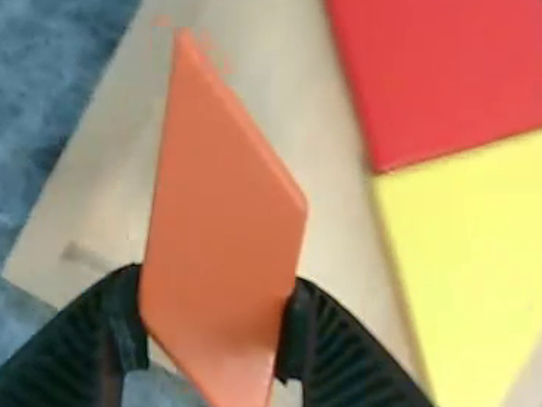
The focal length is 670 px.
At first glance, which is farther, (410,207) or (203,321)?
(410,207)

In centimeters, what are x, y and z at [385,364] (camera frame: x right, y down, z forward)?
(1.7, 2.4, 10.0)

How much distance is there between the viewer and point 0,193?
0.504 ft

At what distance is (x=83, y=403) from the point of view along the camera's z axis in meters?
0.090

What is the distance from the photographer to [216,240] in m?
0.110

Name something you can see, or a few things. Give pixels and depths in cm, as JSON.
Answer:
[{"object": "red triangle", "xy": [445, 37], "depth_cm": 14.2}, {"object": "yellow triangle", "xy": [489, 243], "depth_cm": 14.9}, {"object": "wooden tray", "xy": [113, 104], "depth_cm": 14.7}]

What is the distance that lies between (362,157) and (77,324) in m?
0.077

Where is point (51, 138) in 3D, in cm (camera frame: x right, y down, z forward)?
(-5.1, -1.5, 15.2)

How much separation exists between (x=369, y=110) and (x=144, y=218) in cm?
5.6

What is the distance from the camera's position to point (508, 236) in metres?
0.149

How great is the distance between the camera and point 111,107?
0.147 m

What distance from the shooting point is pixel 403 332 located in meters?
0.159

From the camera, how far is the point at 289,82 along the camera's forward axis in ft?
0.494

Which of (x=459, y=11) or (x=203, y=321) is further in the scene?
(x=459, y=11)

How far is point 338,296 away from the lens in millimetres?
158

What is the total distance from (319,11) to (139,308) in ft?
0.259

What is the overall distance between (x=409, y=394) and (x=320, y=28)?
0.281 feet
